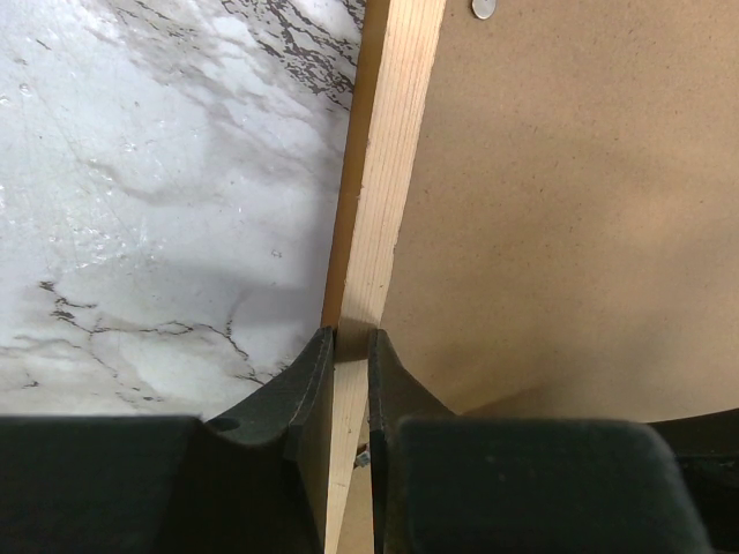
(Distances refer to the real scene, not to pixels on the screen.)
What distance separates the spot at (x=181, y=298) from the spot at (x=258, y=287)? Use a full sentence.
The actual distance between the spot at (x=181, y=298) and the spot at (x=258, y=287) is close to 2.4cm.
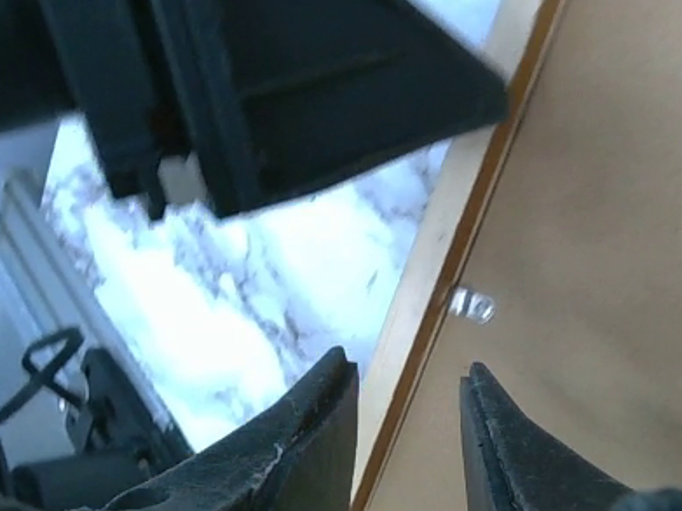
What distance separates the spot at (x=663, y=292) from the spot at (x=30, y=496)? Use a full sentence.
The actual distance between the spot at (x=663, y=292) and the spot at (x=30, y=496) is close to 30.3cm.
